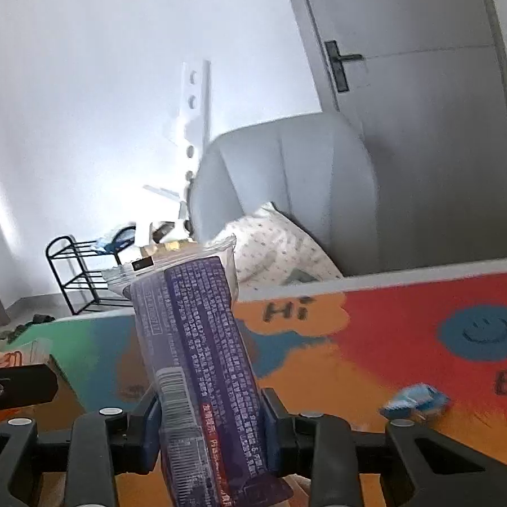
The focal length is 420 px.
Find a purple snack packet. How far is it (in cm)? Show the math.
Pixel: (198, 350)
Edge pixels: (159, 401), (253, 374)
Apparent size = sqrt((253 - 159)^2 + (401 - 374)^2) = 98 px
True size: about 3.0 cm
Depth = focal length * true size / apparent size = 420 * 3.0 / 98 = 12.9 cm
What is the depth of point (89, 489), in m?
0.064
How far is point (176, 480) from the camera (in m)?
0.111
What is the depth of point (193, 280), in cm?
13.9
